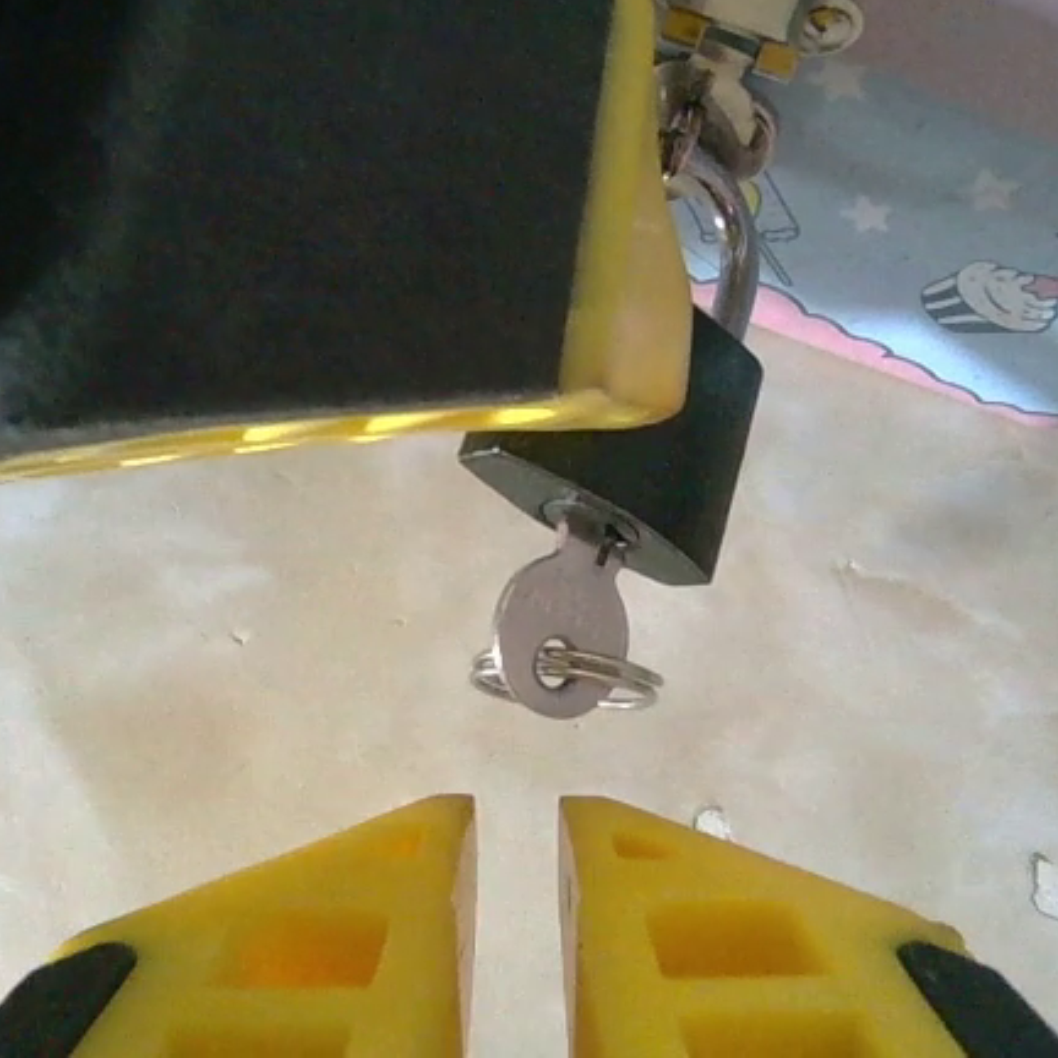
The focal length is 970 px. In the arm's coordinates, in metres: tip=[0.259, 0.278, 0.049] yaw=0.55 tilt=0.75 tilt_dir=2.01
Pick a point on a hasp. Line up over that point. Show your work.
Hasp: pixel (750, 6)
Going straight down, the gripper lands at: (488, 823)
Error right in the picture ≈ 0.022 m
Error up in the picture ≈ 0.079 m
Picture right, in the arm's axes = (cos(yaw), sin(yaw)) = (cos(0.55), sin(0.55)) = (0.853, 0.523)
Picture up, in the arm's axes = (-sin(yaw), cos(yaw)) = (-0.523, 0.853)
Move = error right * picture right + error up * picture up = 0.022 * (0.853, 0.523) + 0.079 * (-0.523, 0.853) = (-0.023, 0.079) m
Target = tip + move = (0.259, 0.278) + (-0.023, 0.079) = (0.236, 0.357) m
Length of the move = sqrt((-0.023)^2 + 0.079^2) = 0.082 m
Lined up before moving (within 0.02 m)? 0.082 >= 0.02, so no
